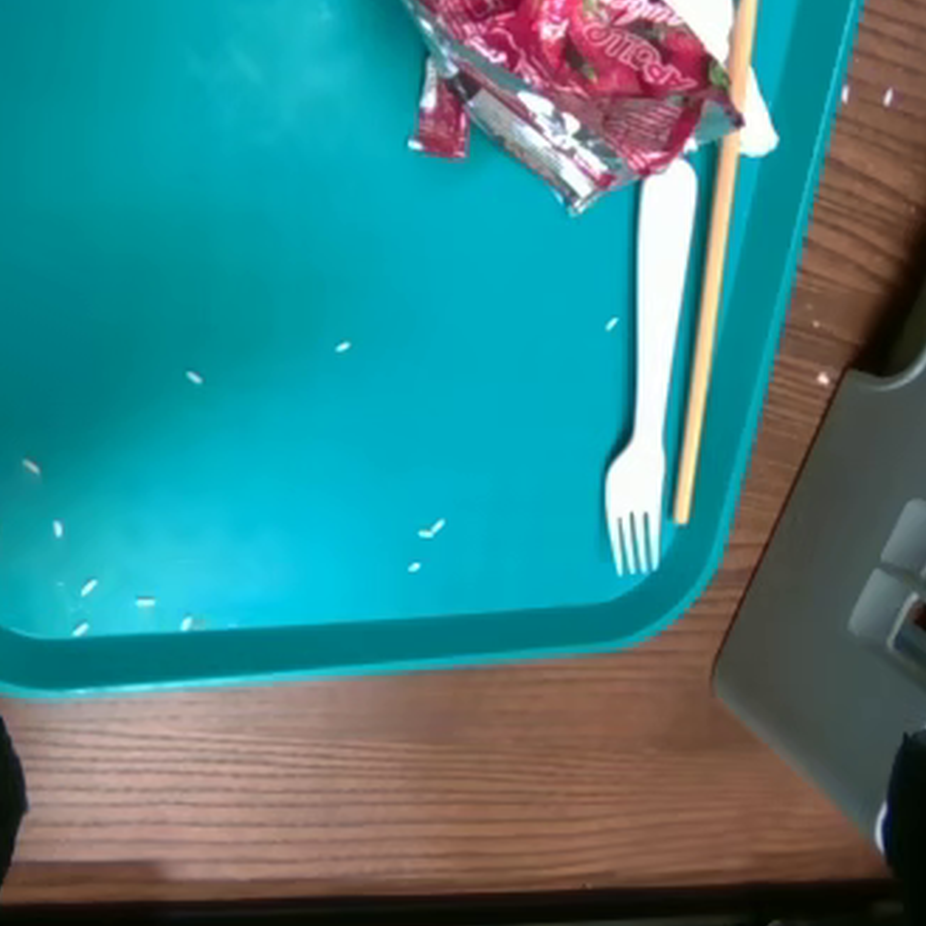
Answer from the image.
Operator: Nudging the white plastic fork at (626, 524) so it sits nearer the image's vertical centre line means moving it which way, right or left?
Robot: Left.
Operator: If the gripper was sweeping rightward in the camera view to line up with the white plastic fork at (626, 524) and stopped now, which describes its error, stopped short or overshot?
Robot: Stopped short.
